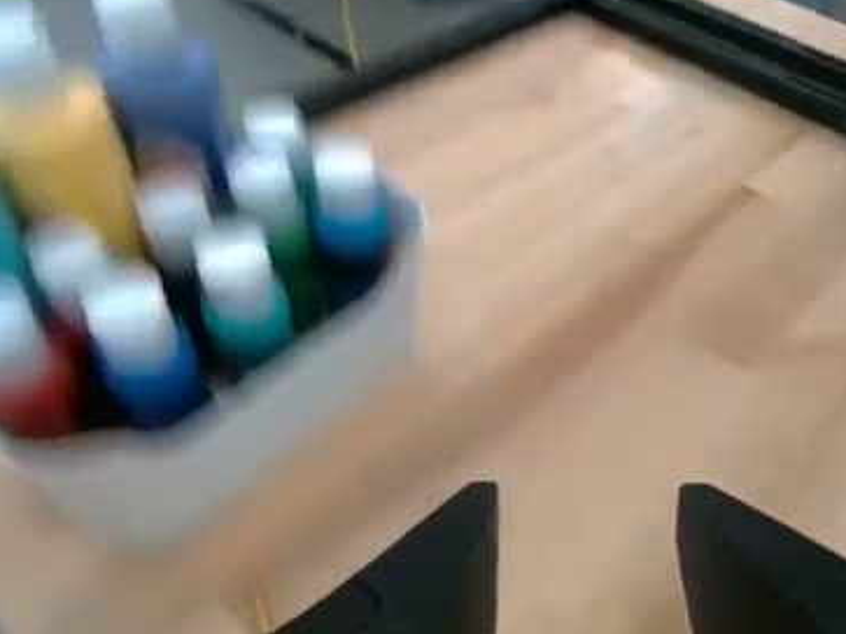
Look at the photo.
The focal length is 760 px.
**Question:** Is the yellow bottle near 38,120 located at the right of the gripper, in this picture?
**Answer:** no

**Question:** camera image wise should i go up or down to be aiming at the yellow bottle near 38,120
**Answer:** up

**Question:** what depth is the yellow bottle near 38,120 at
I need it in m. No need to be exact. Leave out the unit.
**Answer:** 0.27

